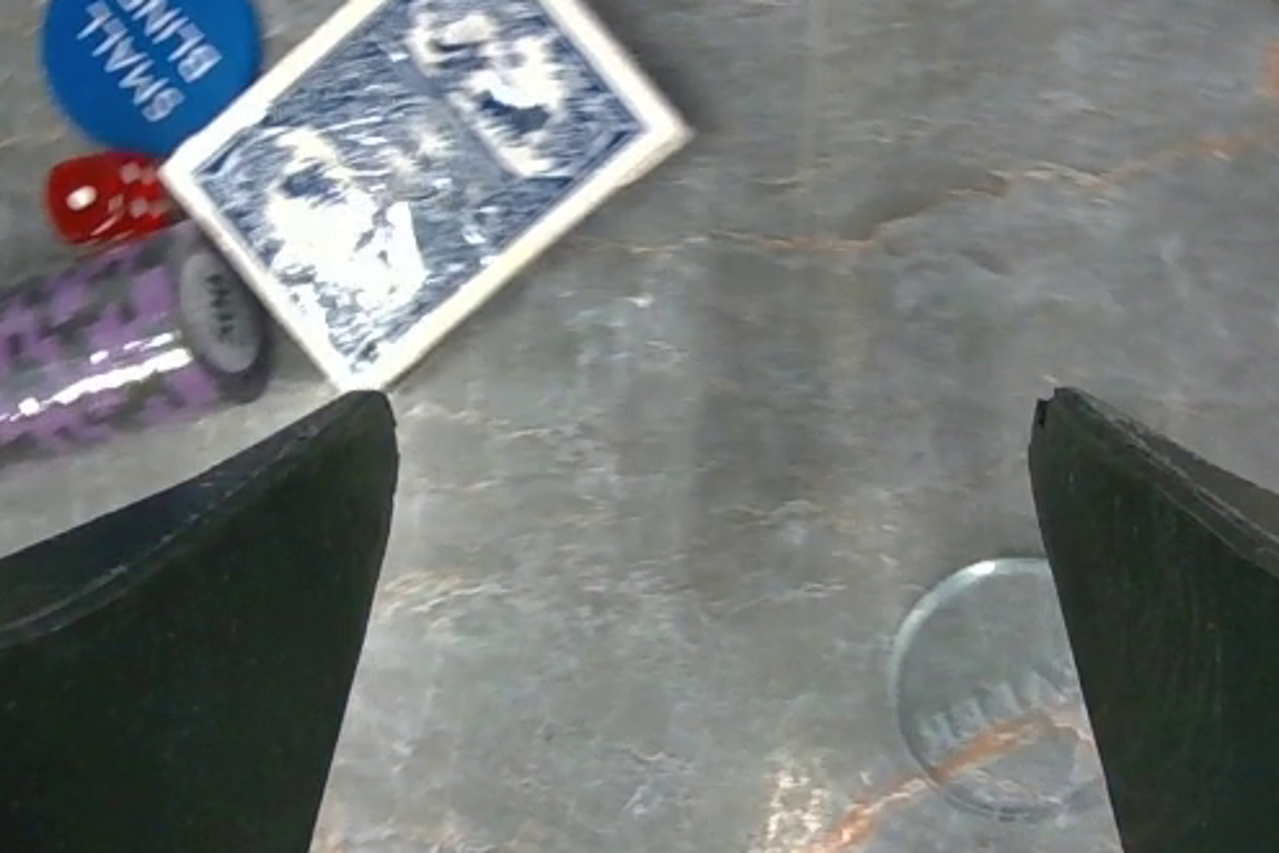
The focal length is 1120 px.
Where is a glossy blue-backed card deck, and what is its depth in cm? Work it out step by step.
Position in the image: (458, 120)
Edges: (259, 289), (586, 11)
Apparent span = √((586 − 259)² + (289 − 11)²) = 429 px
True span ≈ 8.9 cm
Depth = focal length × true span / apparent span = 1120 × 8.9 / 429 = 23.2 cm
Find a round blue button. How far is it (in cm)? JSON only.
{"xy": [153, 42], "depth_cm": 24.5}
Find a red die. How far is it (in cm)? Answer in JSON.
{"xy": [109, 202], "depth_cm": 23.5}
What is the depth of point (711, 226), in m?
0.247
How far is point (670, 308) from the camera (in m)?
0.248
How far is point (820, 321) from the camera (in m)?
0.247
